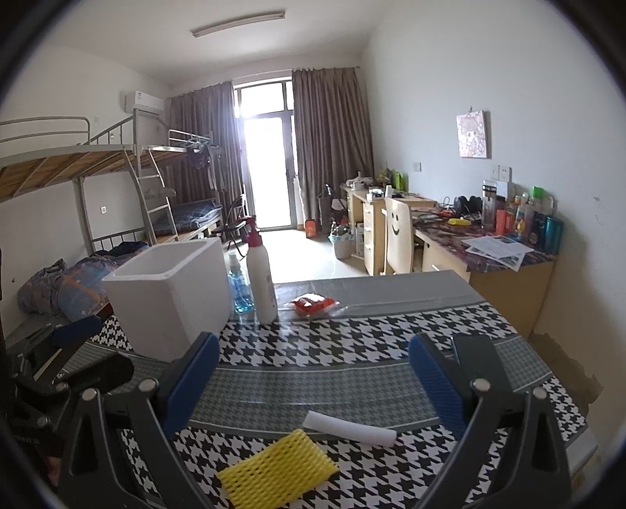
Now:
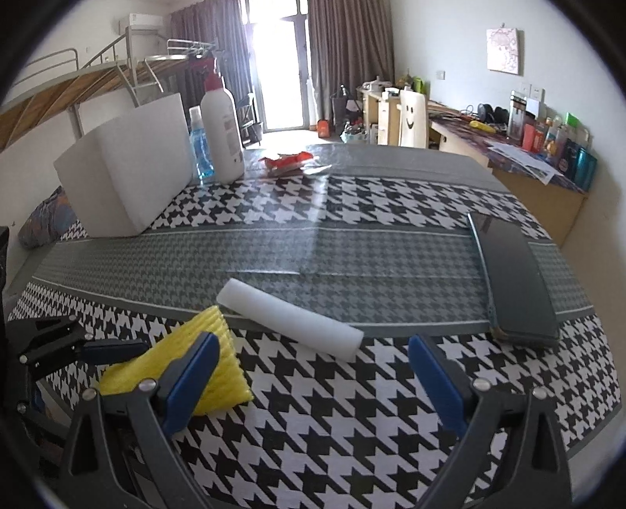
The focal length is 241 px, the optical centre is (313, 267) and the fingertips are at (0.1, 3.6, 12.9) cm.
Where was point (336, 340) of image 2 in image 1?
[383, 438]
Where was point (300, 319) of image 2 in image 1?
[361, 430]
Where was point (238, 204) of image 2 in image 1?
[286, 347]
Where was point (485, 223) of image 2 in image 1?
[464, 340]
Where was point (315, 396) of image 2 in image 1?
[376, 466]
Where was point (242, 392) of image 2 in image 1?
[334, 473]
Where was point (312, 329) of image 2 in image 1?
[368, 434]
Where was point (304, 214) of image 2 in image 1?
[341, 357]
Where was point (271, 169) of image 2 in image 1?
[305, 315]
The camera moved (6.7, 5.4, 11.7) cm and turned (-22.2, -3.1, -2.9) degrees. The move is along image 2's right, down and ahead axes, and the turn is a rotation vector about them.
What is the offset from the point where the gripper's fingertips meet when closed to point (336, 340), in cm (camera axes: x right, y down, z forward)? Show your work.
Match in image 1: (383, 438)
Lens distortion: too large to triangulate
Depth ~ 13.6 cm
Right of the camera ~ 1.3 cm
Down from the camera ~ 4.3 cm
From the fingertips = (right, down, depth) - fingertips = (1.3, 4.3, 13.6) - (0.1, 3.6, 12.9) = (1.2, 0.7, 0.7) cm
If I closed now, would that point be between the fingertips? yes
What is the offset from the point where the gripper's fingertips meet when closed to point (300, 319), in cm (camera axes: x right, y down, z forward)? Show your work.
Match in image 1: (361, 430)
Lens distortion: too large to triangulate
Depth ~ 14.7 cm
Right of the camera = (x - centre x) * depth / focal length = (300 - 313) * 14.7 / 241 = -0.8 cm
Down from the camera = (y - centre y) * depth / focal length = (319 - 267) * 14.7 / 241 = 3.2 cm
From the fingertips = (right, down, depth) - fingertips = (-0.8, 3.2, 14.7) - (0.1, 3.6, 12.9) = (-0.9, -0.4, 1.8) cm
If I closed now, would that point be between the fingertips? no
